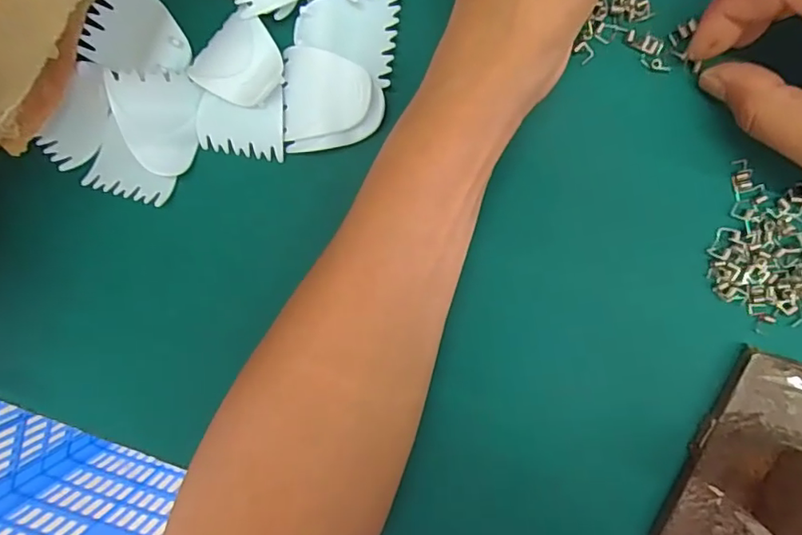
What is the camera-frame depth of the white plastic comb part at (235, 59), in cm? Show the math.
Edges: (260, 19), (201, 88)
True span parallel to the image plane: about 3.9 cm
Span in the image = sqrt((260 - 201)^2 + (88 - 19)^2) = 91 px
Focal length: about 540 px
Depth = focal length * true span / span in the image = 540 * 3.9 / 91 = 23.1 cm
